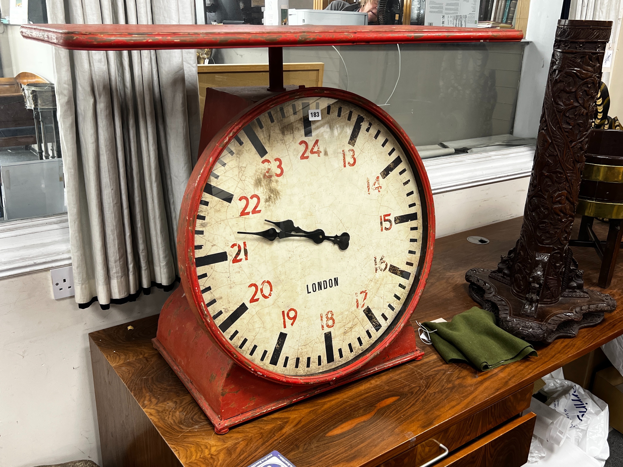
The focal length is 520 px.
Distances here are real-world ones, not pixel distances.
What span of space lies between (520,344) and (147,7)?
3.29 ft

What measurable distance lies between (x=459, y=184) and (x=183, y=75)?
1060 mm

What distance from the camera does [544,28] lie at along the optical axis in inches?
83.3

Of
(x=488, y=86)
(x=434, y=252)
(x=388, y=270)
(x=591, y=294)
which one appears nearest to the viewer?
(x=388, y=270)

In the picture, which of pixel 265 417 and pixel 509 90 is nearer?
pixel 265 417

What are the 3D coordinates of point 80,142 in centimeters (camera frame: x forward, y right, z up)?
(102, -45, 18)

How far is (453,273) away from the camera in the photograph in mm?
1507

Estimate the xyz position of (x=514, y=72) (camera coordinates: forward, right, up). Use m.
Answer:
(2.17, 0.85, 0.67)

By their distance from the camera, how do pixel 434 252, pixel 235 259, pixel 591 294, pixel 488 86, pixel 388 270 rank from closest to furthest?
pixel 235 259 → pixel 388 270 → pixel 591 294 → pixel 434 252 → pixel 488 86

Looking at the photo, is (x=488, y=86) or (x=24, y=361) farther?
(x=488, y=86)

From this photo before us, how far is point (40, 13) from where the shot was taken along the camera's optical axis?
1051mm

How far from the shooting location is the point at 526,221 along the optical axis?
1.21m

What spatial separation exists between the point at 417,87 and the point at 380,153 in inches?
41.4

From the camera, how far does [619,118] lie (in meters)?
2.43

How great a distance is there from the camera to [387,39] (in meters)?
0.72

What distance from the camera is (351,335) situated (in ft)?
3.11

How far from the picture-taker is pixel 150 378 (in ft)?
3.31

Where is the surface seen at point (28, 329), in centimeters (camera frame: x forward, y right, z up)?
(112, -61, -21)

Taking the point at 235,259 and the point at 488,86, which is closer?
the point at 235,259

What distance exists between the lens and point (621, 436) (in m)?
2.01

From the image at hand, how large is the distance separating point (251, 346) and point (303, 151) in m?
0.32

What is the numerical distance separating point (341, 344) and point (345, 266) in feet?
0.47

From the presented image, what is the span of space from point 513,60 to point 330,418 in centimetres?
180
